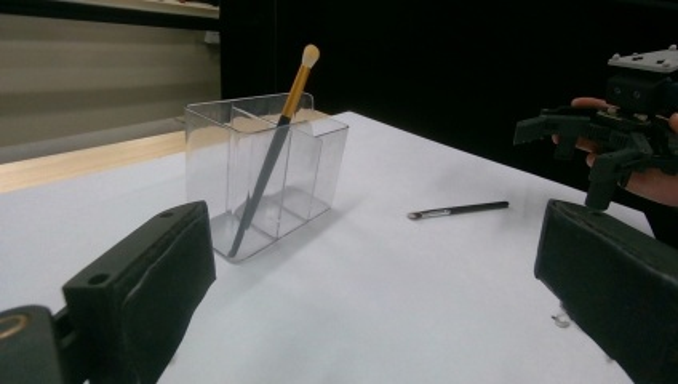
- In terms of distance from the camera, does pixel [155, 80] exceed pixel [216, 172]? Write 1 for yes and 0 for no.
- 1
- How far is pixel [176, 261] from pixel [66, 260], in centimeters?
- 21.3 cm.
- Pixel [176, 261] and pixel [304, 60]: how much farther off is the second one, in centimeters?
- 15.7 cm.
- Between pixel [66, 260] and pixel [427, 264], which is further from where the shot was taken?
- Pixel [427, 264].
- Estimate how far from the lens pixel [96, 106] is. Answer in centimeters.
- 133.6 cm.
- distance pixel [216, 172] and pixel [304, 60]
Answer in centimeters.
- 9.4 cm.
